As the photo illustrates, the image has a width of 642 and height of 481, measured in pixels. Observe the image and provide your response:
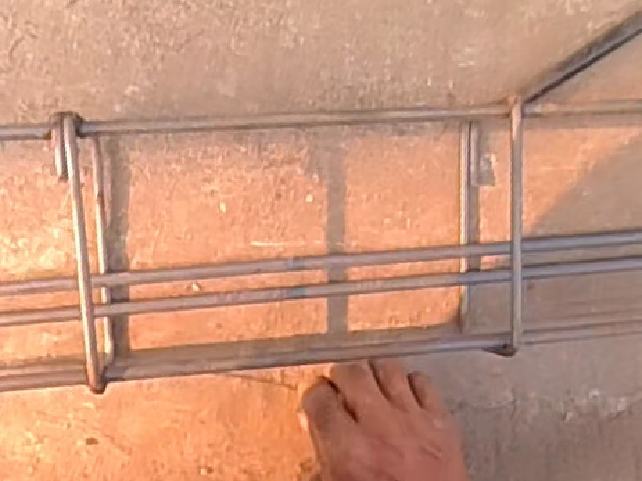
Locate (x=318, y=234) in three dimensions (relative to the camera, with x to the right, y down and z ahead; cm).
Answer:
(-0.1, -0.4, 51.2)

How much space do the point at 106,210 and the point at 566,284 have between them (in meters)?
0.30

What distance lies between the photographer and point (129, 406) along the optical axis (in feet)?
1.63

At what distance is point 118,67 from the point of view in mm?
496

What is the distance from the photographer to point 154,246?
49.9cm

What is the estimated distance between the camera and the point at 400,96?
51.6 cm

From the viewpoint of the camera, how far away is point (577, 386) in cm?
52.9

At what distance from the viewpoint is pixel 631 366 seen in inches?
21.06

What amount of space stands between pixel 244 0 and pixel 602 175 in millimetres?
261

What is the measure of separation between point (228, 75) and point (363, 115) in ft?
0.36

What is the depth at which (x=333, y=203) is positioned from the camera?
513mm

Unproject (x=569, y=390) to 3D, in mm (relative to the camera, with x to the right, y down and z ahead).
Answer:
(163, 98, 528)

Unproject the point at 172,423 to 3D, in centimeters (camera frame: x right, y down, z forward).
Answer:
(-9.1, 11.3, 49.9)

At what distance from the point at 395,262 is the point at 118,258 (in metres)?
0.17

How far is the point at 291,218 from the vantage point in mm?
510

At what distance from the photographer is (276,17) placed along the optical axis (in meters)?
0.51
